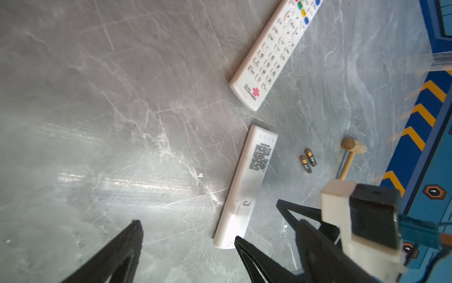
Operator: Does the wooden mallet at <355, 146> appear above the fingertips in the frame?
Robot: yes
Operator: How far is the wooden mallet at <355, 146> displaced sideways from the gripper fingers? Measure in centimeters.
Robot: right by 30.5 cm
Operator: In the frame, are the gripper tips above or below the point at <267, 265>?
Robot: above
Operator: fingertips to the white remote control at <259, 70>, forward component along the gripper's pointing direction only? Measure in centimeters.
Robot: 14.6 cm
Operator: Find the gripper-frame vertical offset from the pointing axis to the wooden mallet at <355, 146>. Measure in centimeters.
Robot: down by 8.5 cm
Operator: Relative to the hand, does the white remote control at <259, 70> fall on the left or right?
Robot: right
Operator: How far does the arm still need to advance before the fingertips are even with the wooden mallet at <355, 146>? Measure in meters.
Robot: 0.242 m
